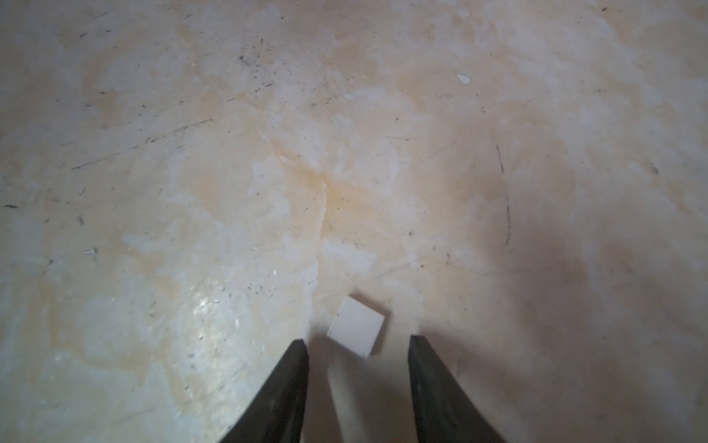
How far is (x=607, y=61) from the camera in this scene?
139 millimetres

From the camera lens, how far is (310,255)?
111 mm

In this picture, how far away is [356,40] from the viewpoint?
148 mm

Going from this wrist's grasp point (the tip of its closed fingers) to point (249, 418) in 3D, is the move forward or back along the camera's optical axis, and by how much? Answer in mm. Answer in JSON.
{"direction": "back", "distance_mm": 32}

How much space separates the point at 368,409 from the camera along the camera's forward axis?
94mm

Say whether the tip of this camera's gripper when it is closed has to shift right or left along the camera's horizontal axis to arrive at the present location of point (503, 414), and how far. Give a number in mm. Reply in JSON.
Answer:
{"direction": "right", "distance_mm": 55}

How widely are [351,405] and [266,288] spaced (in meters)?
0.06

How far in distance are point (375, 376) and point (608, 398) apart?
0.09 metres

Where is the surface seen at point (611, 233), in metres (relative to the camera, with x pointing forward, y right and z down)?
(0.112, 0.115, 0.007)

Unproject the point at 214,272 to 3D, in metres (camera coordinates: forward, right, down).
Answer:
(0.110, -0.063, 0.023)

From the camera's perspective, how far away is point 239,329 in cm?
10.3

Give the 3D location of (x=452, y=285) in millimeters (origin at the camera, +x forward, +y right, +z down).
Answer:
(107, 41, 27)

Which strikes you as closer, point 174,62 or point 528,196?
point 528,196

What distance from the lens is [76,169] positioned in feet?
0.42

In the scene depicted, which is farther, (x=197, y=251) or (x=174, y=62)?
(x=174, y=62)

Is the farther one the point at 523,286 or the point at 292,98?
the point at 292,98

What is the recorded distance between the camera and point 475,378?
9.7cm

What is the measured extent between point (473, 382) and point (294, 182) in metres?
0.11

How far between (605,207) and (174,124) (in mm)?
219

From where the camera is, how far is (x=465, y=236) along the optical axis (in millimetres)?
113

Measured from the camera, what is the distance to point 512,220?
114 millimetres

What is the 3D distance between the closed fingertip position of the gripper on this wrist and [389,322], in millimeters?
19

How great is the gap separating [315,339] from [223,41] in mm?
166

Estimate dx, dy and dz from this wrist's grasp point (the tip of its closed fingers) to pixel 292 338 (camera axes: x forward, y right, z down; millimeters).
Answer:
(7, -27, -4)
